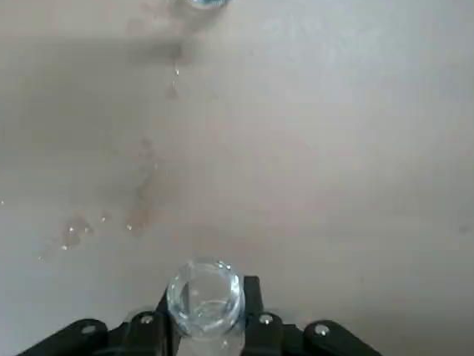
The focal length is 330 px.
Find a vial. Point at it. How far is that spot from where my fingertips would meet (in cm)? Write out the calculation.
Where the fingertips would meet: at (216, 292), depth ~ 15.6 cm
Vial: at (204, 292), depth ~ 12.9 cm
Ahead = object depth - fingertip depth = 12.9 - 15.6 = -2.7 cm
Right of the fingertips ~ -0.3 cm
Down from the fingertips ~ -0.9 cm
Distance = sqrt(ahead**2 + right**2 + down**2) = sqrt((-2.7)**2 + (-0.3)**2 + (-0.9)**2) = 2.9 cm
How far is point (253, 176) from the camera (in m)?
0.300
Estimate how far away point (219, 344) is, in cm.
13.3
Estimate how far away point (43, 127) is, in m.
0.308
